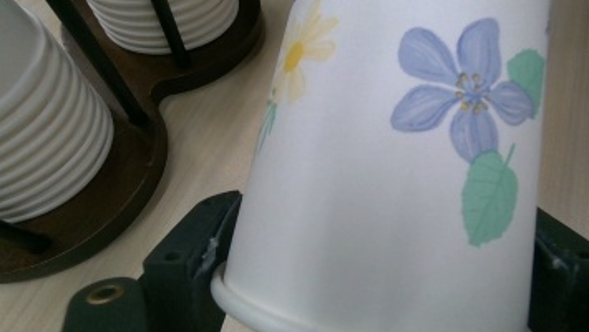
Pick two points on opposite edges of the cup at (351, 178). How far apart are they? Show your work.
Real size ≈ 4.6 cm
Edges: (250, 175), (537, 186)
Apparent size = sqrt((537 - 250)^2 + (186 - 175)^2) = 287 px
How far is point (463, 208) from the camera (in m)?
0.049
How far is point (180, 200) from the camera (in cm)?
15.8
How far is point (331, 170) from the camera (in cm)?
5.0
